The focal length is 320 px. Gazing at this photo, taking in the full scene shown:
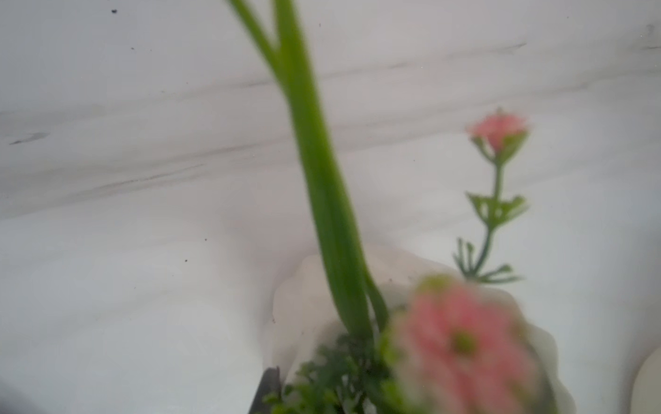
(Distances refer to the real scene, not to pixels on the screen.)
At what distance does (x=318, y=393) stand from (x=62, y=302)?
0.462 ft

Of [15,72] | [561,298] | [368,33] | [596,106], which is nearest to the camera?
[15,72]

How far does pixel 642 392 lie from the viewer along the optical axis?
0.230 m

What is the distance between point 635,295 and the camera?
0.792 feet

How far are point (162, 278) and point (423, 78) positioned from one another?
0.190m

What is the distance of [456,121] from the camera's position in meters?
0.212

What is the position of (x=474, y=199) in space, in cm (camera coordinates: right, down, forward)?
(9.0, -0.4, 21.1)

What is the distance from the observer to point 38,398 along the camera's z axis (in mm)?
135

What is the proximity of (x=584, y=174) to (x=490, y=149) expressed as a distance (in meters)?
0.077

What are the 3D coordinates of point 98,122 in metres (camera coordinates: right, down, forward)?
(-0.120, -0.041, 0.151)

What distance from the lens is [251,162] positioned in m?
0.172

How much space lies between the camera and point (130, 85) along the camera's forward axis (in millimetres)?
156

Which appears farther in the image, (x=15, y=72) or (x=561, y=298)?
(x=561, y=298)

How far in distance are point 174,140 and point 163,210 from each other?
0.035 m

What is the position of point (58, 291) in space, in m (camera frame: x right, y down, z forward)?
(-0.133, 0.038, 0.140)

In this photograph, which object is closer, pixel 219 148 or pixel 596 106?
pixel 219 148

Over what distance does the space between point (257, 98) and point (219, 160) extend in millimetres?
40

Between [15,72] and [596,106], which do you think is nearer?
[15,72]

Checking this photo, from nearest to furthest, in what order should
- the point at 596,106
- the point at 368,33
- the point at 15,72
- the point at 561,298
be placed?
the point at 15,72 < the point at 368,33 < the point at 561,298 < the point at 596,106

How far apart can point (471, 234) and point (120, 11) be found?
0.769 feet

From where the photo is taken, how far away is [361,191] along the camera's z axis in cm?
19.0

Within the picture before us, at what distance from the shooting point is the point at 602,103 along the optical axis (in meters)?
0.247

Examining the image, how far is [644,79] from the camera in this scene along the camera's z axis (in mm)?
260
